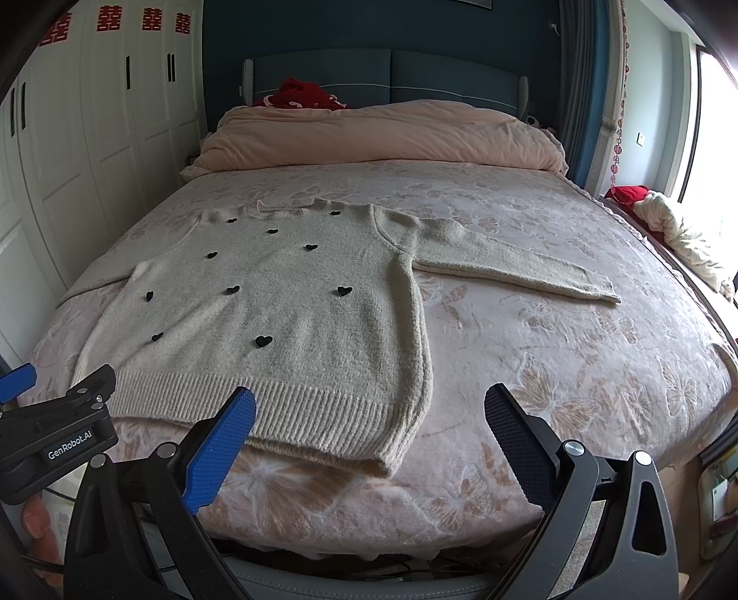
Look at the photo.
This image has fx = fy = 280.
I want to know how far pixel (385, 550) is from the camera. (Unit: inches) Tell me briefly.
Estimated at 6.8 inches.

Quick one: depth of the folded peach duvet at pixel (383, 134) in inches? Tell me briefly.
About 37.2 inches.

